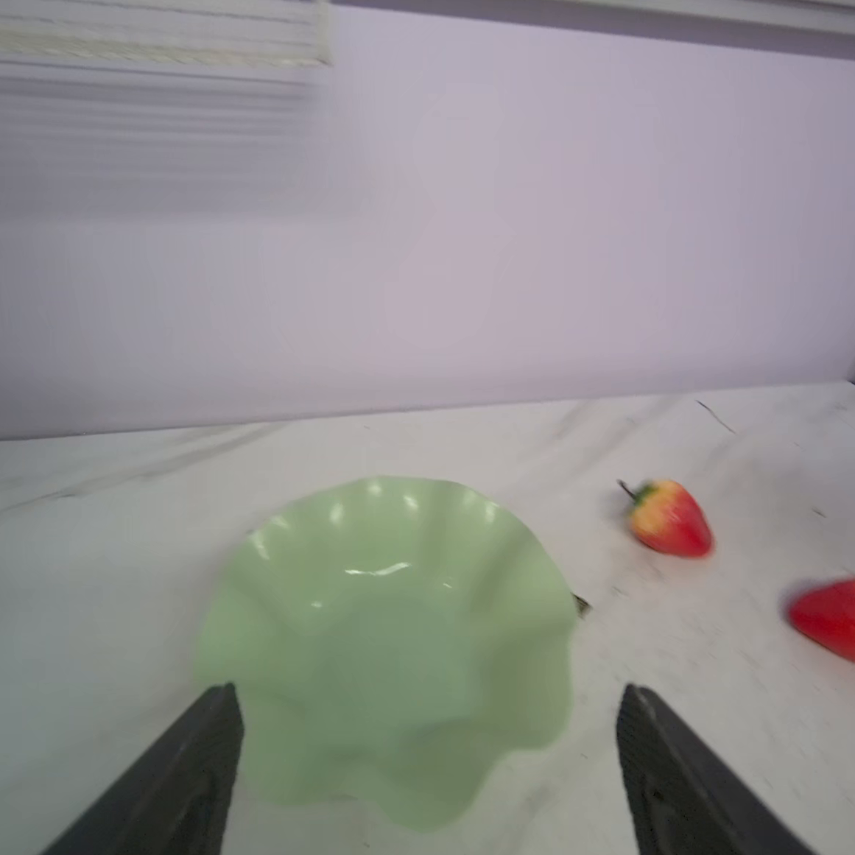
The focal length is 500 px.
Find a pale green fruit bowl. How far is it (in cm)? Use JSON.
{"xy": [389, 623], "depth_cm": 36.3}
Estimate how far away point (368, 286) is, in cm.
53.5
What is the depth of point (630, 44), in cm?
46.7
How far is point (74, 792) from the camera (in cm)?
27.4
